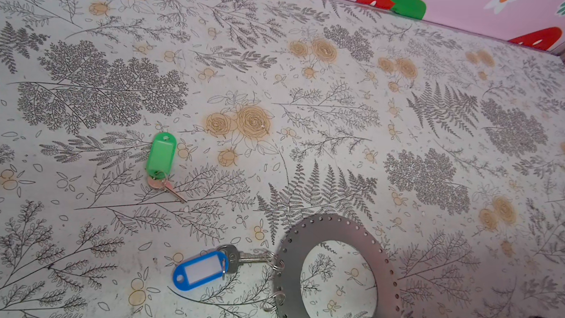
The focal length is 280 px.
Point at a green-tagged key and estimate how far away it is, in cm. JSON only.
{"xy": [160, 156], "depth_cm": 27.0}
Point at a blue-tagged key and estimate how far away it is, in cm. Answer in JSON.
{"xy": [200, 277], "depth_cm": 24.0}
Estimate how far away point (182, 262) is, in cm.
24.3
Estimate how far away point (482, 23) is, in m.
0.566
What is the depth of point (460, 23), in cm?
56.0
